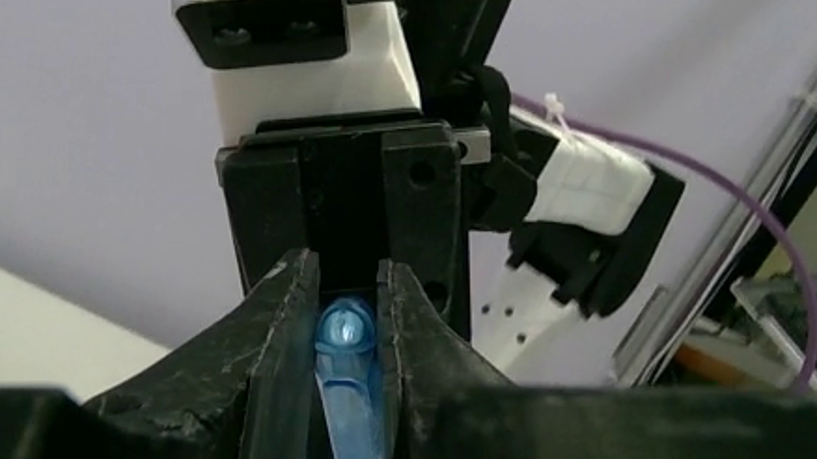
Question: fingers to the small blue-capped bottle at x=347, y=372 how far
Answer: 0.021 meters in a straight line.

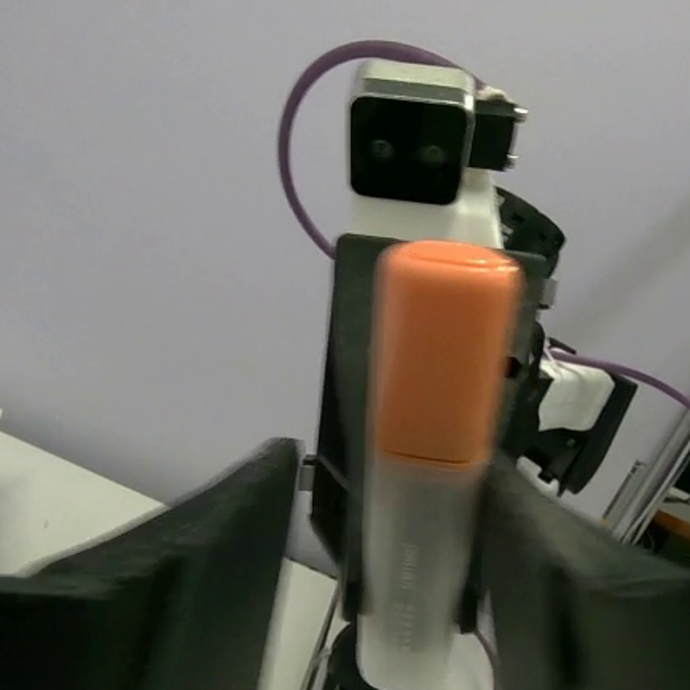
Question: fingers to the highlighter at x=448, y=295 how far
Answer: 0.055 meters in a straight line.

